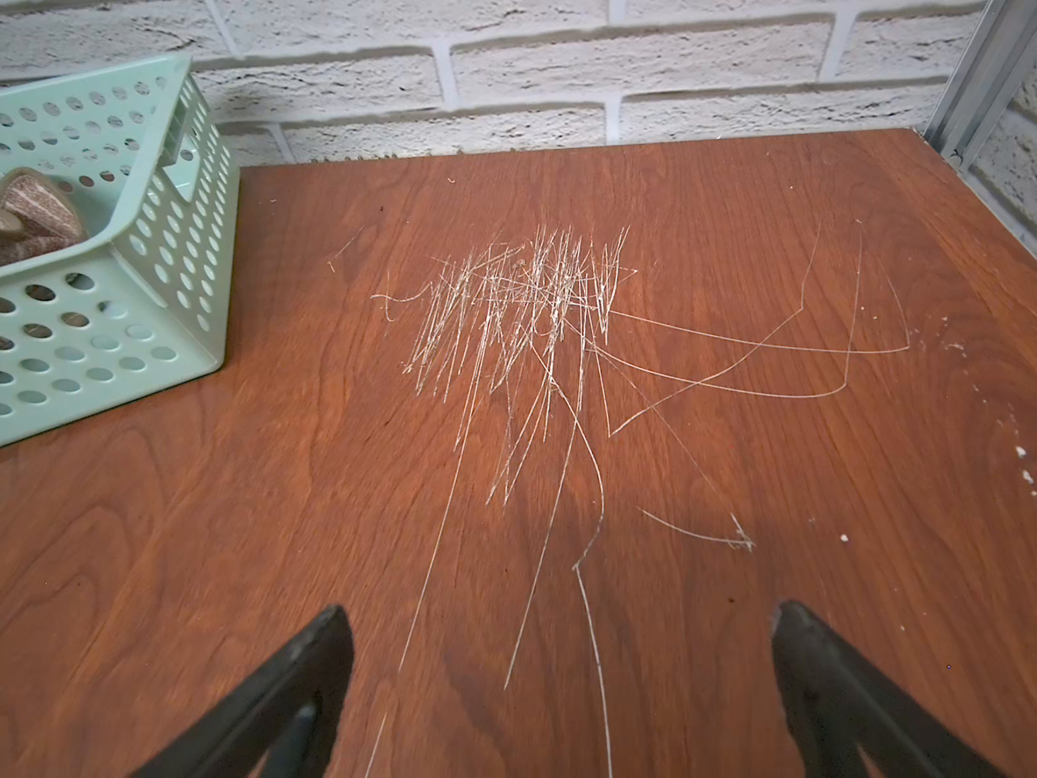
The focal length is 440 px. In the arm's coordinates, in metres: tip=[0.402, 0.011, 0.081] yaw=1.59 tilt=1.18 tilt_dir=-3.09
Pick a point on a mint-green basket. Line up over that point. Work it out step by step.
Mint-green basket: pixel (97, 322)
Going straight down, the gripper lands at: (592, 691)
Offset right in the image ≈ -0.221 m
Offset up in the image ≈ 0.125 m
Image right, in the arm's axes = (cos(yaw), sin(yaw)) = (cos(1.59), sin(1.59)) = (-0.019, 1.000)
Image up, in the arm's axes = (-sin(yaw), cos(yaw)) = (-1.000, -0.019)
Move = offset right × image right + offset up × image up = -0.221 × (-0.019, 1.000) + 0.125 × (-1.000, -0.019) = (-0.121, -0.223) m
Goal = tip + move = (0.402, 0.011) + (-0.121, -0.223) = (0.281, -0.212) m
Distance to move = √((-0.121)² + (-0.223)²) = 0.254 m
Lined up before moving (within 0.02 m)? 0.254 ≥ 0.02, so no
